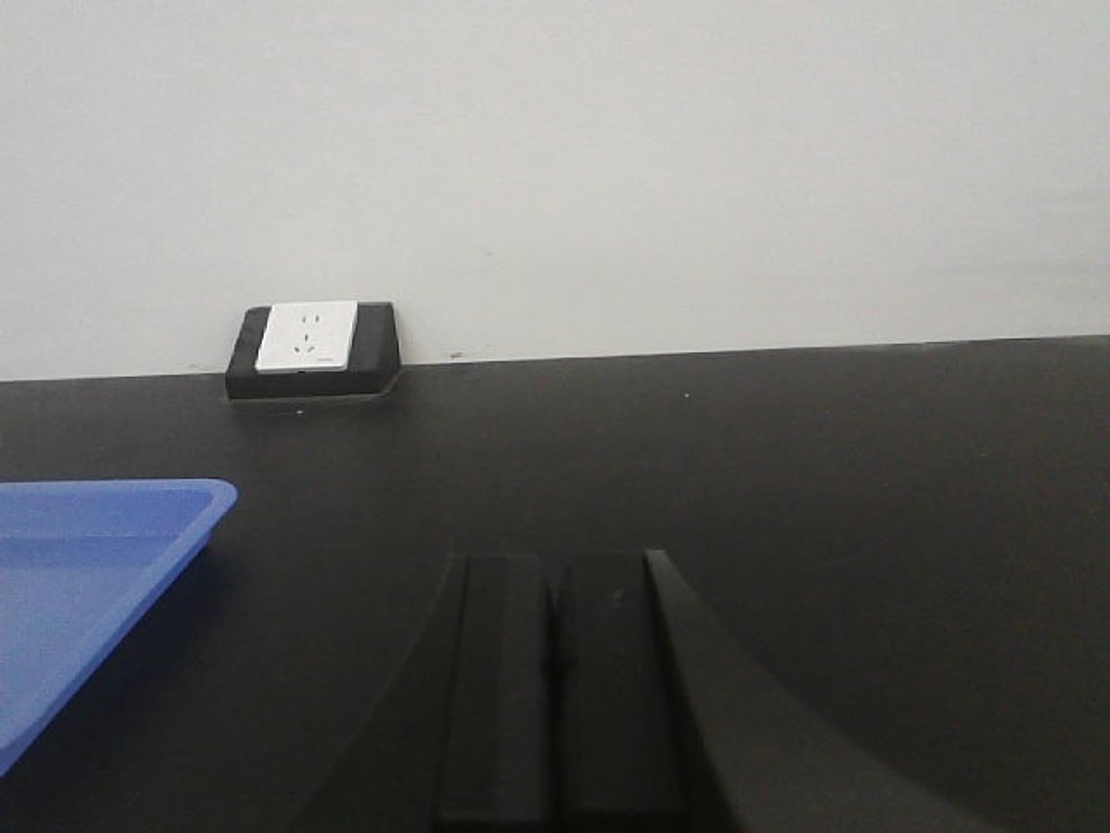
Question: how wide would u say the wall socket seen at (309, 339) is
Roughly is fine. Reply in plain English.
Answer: In reality, the wall socket seen at (309, 339) is 0.09 meters wide.

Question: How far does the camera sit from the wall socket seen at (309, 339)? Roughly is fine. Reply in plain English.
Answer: The camera sees the wall socket seen at (309, 339) at a depth of 0.83 meters.

